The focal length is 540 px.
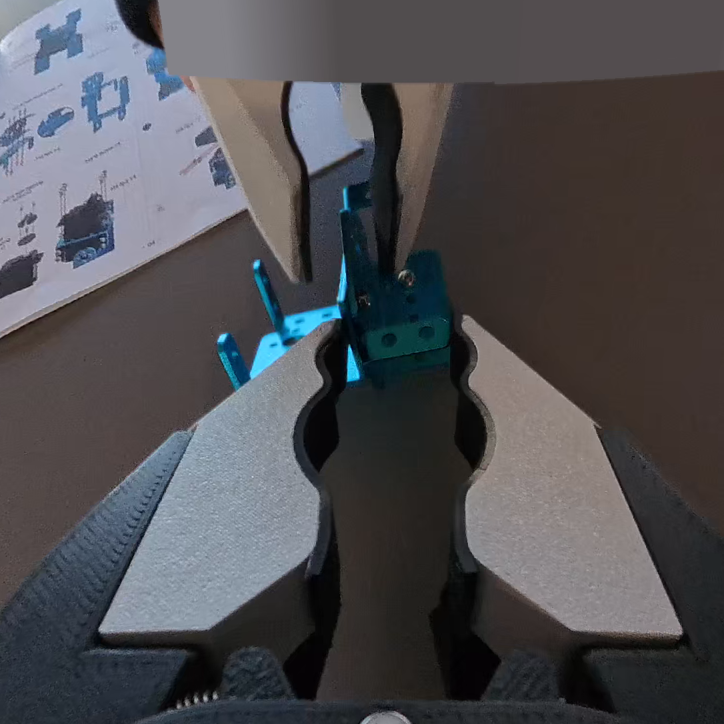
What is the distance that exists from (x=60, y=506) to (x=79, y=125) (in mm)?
227

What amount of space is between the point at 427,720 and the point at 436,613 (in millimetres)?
96

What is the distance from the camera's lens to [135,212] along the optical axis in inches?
10.54

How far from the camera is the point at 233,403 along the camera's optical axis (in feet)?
0.341

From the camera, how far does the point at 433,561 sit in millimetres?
147

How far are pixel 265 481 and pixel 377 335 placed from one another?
64mm

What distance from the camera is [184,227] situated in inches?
9.83

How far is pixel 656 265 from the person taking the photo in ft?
0.520

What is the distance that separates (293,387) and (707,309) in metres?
0.121

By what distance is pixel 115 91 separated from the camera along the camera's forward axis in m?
0.325

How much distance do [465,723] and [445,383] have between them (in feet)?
0.403

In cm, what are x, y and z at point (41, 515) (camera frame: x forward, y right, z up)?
(20.8, -11.8, -5.8)

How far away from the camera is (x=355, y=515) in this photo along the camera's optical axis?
0.529 ft

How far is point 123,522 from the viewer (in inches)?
3.16

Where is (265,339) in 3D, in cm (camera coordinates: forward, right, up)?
(18.2, -3.1, 0.7)

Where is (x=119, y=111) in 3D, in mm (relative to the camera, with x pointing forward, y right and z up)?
(313, -133, 138)

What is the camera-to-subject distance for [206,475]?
0.087m
